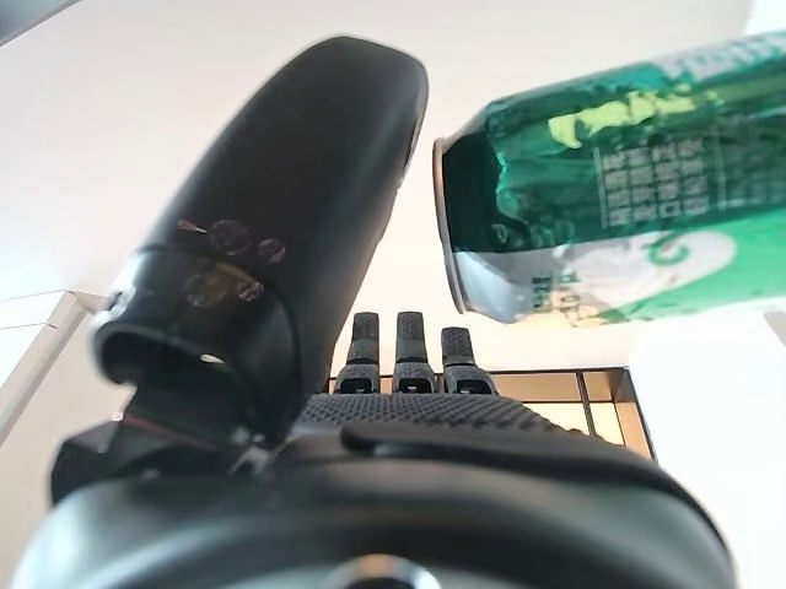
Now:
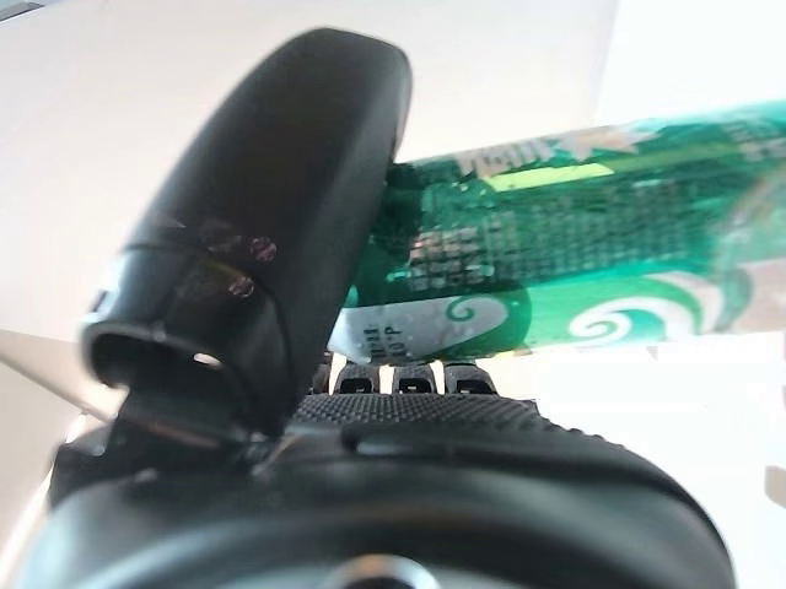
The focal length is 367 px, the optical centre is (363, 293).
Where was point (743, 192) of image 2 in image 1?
out of view
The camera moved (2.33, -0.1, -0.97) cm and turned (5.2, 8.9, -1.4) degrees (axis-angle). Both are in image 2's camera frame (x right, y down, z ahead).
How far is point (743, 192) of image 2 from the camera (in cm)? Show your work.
Same point in image 1: out of view, so can't triangulate
Depth by eye ≈ 8.3 cm
